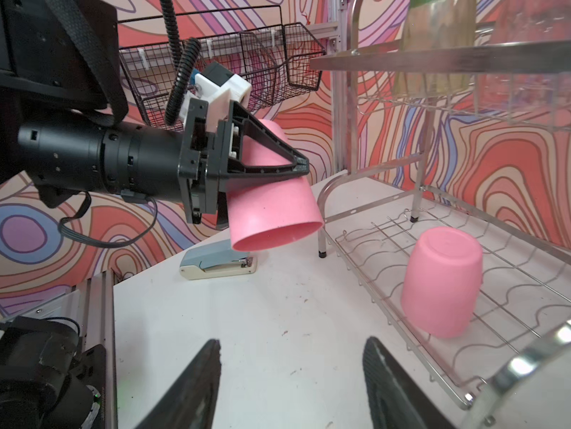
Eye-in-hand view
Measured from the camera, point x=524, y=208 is 47.6 cm away.
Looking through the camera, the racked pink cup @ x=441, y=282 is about 24.8 cm away.
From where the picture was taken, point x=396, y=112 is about 63.2 cm away.
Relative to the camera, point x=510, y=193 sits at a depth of 48.4 cm.
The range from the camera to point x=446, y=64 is 15.8 cm.
